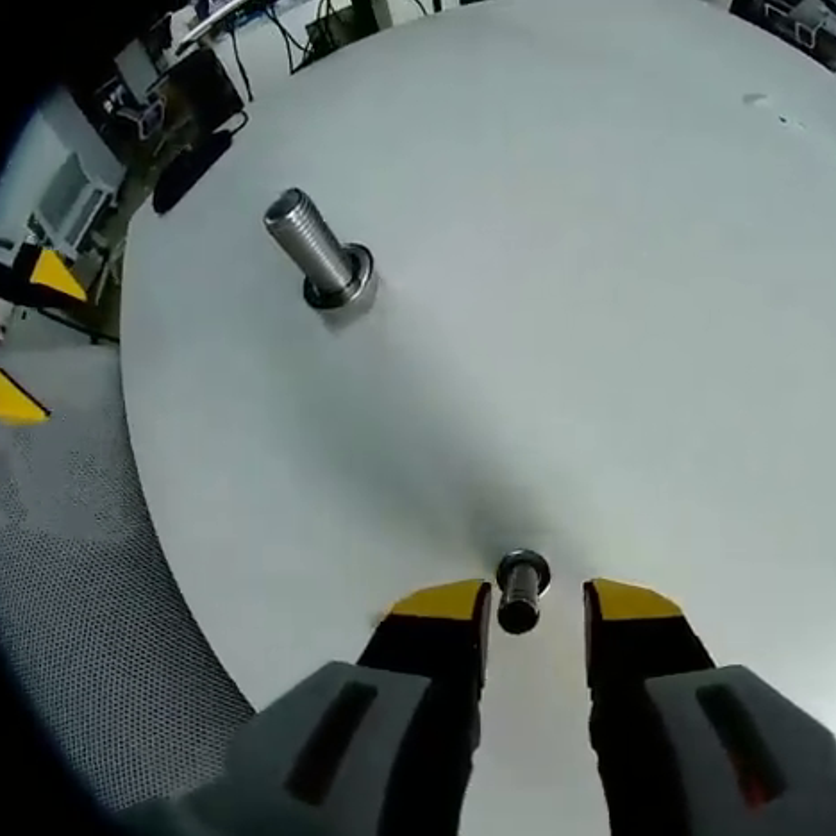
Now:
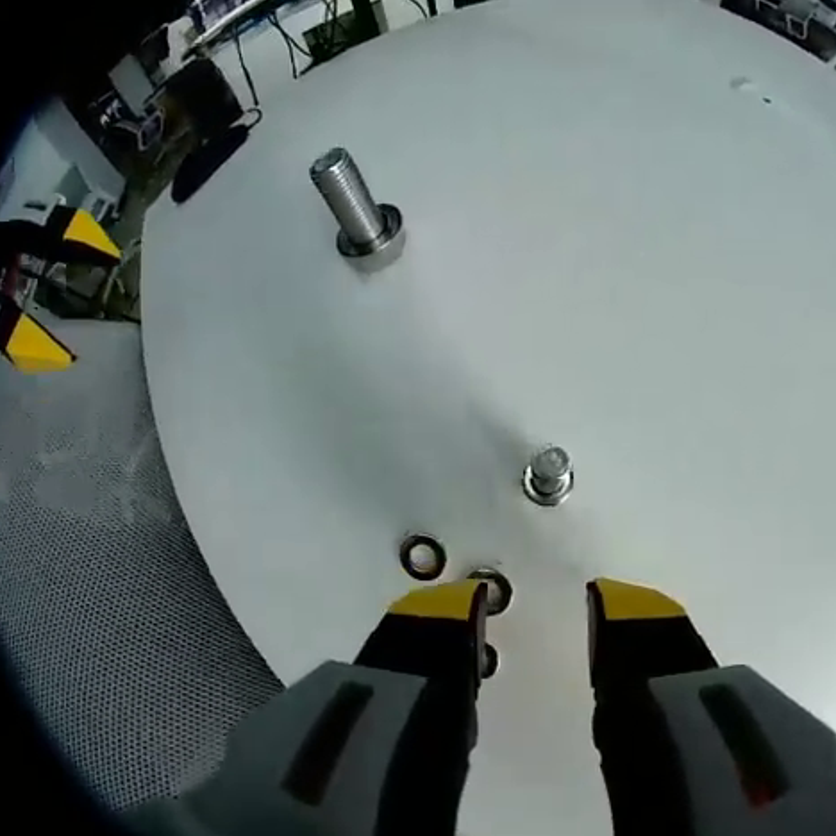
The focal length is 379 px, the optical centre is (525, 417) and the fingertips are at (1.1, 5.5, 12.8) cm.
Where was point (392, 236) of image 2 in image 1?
[362, 285]
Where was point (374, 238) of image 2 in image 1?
[344, 286]
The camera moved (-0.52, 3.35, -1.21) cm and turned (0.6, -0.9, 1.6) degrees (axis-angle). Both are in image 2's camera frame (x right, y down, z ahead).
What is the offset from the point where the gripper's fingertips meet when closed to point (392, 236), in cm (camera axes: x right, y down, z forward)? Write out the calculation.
In image 1: (362, 285)
Lens distortion: too large to triangulate
Depth by eye ≈ 16.0 cm
Right of the camera ≈ -6.5 cm
Down from the camera ≈ -8.8 cm
From the fingertips = (right, down, depth) − fingertips = (-6.5, -8.8, 16.0) − (1.1, 5.5, 12.8) = (-7.6, -14.3, 3.2) cm
Between the fingers? no
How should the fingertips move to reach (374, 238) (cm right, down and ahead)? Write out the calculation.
In image 1: (344, 286)
Lens distortion: too large to triangulate
Depth by eye ≈ 15.8 cm
Right of the camera ≈ -7.3 cm
Down from the camera ≈ -8.7 cm
From the fingertips = (right, down, depth) − fingertips = (-7.3, -8.7, 15.8) − (1.1, 5.5, 12.8) = (-8.4, -14.2, 3.0) cm
Between the fingers? no
